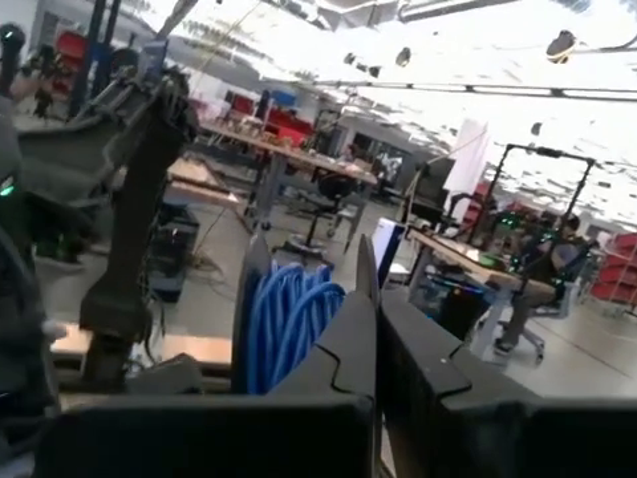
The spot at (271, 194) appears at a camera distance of 180.9 in.
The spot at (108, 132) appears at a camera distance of 14.4 in.
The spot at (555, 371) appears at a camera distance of 132.3 in.
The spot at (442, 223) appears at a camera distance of 143.3 in.
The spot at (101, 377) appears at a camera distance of 23.7 in.
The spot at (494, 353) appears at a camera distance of 131.7 in.
